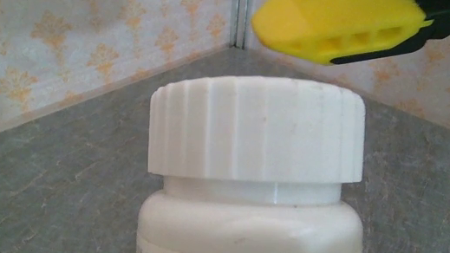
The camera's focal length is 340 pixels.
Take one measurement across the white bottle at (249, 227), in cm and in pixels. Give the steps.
Physical size ≈ 4.1 cm
Endpoints: (138, 224), (362, 232)
Size in the image = sqrt((362 - 138)^2 + (232 - 224)^2) = 224 px
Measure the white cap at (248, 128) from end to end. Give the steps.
Physical size ≈ 4.0 cm
Endpoints: (150, 124), (363, 134)
Size in the image = sqrt((363 - 150)^2 + (134 - 124)^2) = 213 px
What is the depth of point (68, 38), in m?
0.52
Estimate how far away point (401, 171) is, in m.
0.45
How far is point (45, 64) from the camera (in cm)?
50.7
